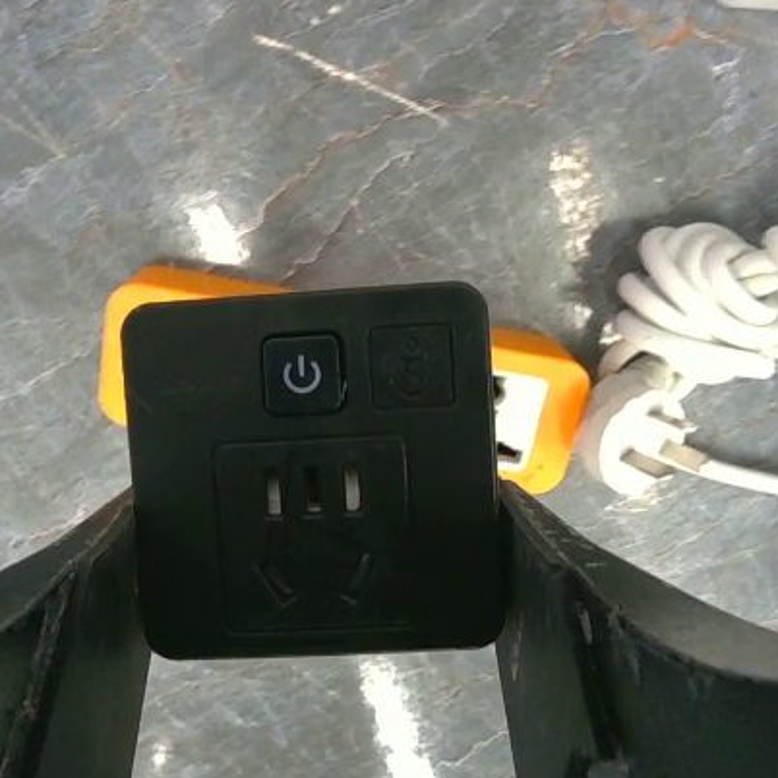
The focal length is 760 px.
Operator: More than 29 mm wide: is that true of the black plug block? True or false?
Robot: True.
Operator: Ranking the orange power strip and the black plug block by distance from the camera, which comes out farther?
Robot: orange power strip
